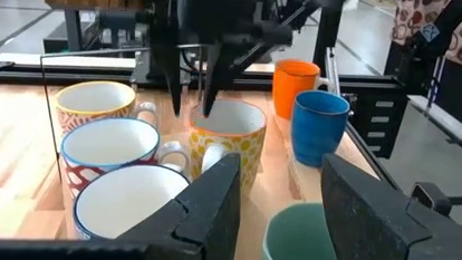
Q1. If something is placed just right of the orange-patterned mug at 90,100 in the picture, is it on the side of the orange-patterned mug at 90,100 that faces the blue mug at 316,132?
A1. Yes

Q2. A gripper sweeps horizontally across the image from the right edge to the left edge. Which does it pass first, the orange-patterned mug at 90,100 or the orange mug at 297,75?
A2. The orange mug

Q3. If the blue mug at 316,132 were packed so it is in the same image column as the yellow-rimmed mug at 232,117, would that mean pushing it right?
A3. No

